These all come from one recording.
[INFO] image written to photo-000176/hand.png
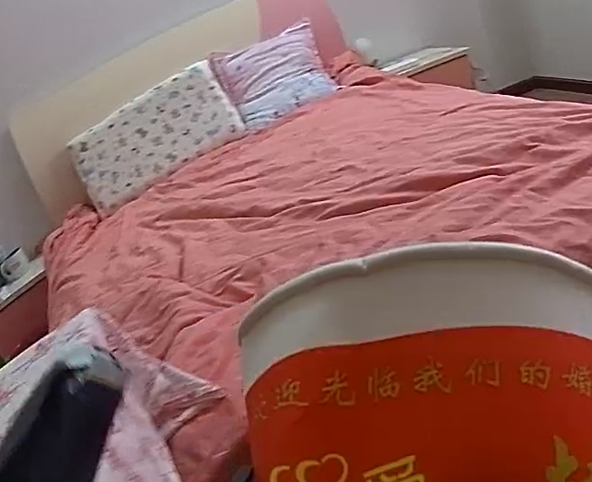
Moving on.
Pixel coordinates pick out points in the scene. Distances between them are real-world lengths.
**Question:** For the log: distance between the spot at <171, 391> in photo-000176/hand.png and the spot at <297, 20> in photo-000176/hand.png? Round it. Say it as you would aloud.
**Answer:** two hundred fourteen centimetres

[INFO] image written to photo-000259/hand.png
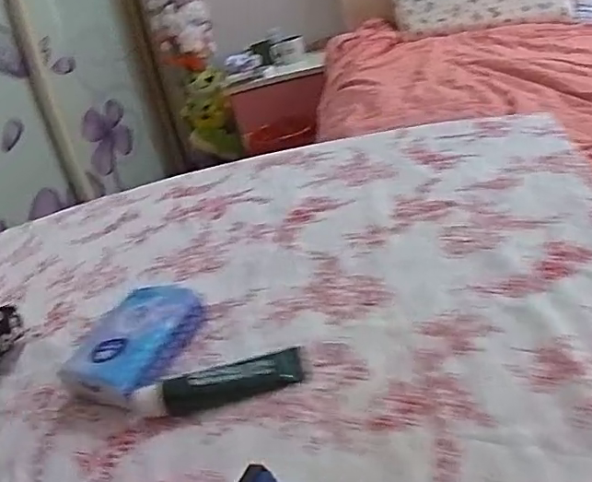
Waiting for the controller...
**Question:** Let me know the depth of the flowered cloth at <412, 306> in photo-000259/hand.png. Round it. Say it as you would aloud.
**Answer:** twenty-seven centimetres

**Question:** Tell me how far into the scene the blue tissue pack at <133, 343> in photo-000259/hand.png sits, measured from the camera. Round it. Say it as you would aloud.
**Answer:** twenty-eight centimetres

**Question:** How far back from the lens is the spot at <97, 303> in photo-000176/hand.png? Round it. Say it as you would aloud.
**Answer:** one hundred thirty-eight centimetres

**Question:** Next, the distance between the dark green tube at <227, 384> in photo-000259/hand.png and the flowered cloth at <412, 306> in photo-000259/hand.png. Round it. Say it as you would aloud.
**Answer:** ten centimetres

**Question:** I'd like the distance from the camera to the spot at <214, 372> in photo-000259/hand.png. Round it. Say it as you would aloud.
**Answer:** twenty-five centimetres

